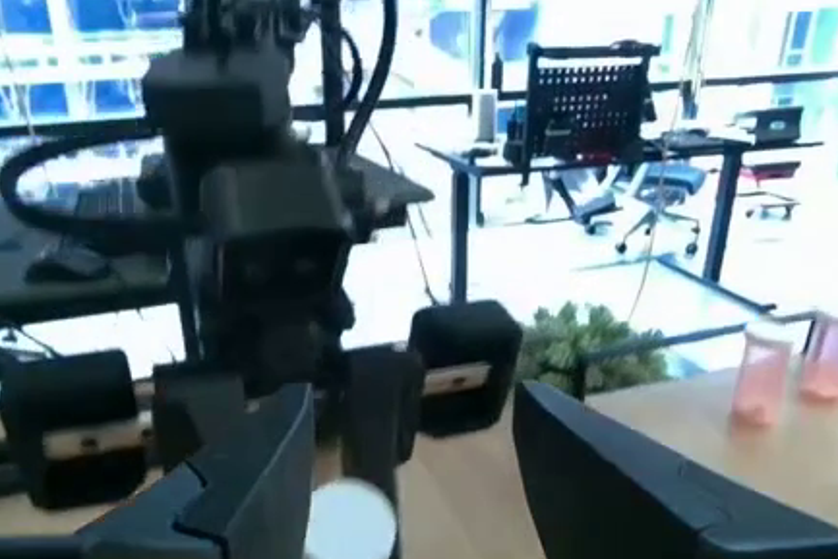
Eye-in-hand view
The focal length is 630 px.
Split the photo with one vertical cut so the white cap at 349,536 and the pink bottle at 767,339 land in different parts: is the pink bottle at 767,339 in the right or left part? Right.
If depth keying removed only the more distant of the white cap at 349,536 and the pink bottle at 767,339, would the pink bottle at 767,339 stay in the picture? No.
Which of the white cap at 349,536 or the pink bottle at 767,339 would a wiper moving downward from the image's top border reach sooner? The pink bottle.
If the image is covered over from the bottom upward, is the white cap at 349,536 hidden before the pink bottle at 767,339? Yes.
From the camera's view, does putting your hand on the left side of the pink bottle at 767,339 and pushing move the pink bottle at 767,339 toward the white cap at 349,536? No.
